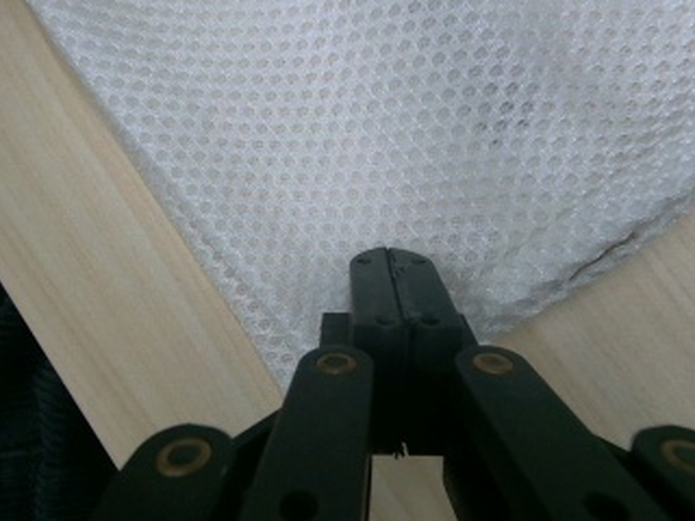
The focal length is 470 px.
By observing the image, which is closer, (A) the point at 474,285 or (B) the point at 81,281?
(A) the point at 474,285

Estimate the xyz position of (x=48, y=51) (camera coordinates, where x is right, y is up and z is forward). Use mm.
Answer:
(-79, 56, 124)

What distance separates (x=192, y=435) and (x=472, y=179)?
6.8 centimetres

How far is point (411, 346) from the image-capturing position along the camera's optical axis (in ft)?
0.244

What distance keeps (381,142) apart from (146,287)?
0.070 m

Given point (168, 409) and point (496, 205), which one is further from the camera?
point (168, 409)

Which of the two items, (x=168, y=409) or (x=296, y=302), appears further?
(x=168, y=409)

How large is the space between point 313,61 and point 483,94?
0.131ft

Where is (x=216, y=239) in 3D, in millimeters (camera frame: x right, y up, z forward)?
(-28, 4, 100)

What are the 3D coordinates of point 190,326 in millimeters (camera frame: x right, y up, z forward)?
(-40, -17, 118)

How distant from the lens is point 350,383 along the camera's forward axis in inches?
2.55

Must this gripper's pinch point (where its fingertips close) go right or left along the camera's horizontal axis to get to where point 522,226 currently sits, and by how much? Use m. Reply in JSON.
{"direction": "right", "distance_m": 0.025}

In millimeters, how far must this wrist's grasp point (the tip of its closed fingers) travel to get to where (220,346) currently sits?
42

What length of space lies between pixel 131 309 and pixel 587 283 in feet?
0.361

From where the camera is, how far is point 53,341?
0.126m

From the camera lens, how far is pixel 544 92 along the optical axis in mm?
90

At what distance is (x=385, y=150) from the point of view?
9.7cm

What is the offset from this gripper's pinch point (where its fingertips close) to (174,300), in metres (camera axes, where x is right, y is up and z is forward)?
(-0.052, -0.002, 0.007)

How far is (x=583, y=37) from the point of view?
0.089 meters

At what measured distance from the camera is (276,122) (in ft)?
0.329

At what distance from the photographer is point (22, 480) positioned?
0.502 feet

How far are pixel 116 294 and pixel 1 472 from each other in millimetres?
86

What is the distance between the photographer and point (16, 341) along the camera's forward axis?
15.1cm

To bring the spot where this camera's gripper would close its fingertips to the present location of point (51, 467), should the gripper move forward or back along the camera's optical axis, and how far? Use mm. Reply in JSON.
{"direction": "forward", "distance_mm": 31}

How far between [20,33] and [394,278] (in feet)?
0.401
